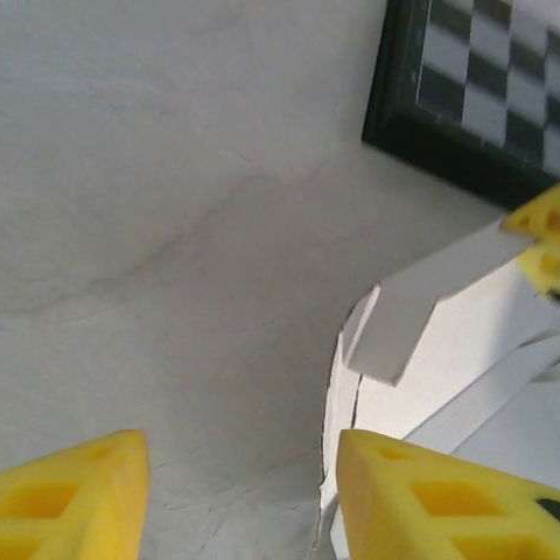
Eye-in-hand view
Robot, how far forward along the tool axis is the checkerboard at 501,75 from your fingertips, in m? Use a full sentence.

The gripper's remaining advance to be level with the checkerboard at 501,75 is 0.333m.

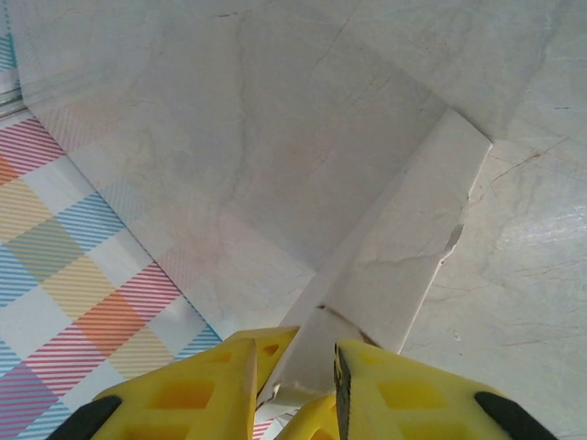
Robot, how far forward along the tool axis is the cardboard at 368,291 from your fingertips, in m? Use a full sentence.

The gripper's remaining advance to be level with the cardboard at 368,291 is 0.032m.

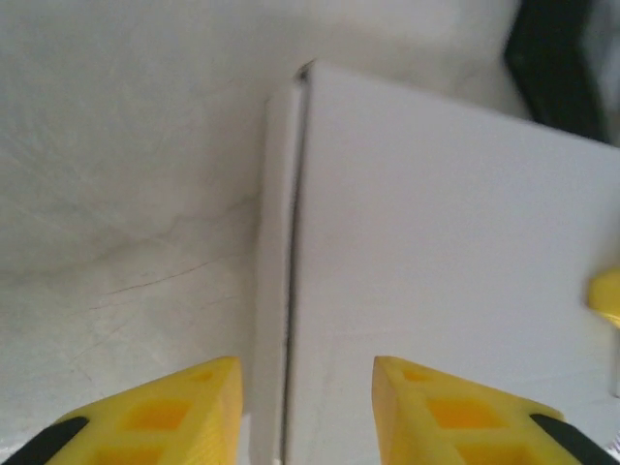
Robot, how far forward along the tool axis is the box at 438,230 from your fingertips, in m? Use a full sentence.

The gripper's remaining advance to be level with the box at 438,230 is 0.059m.

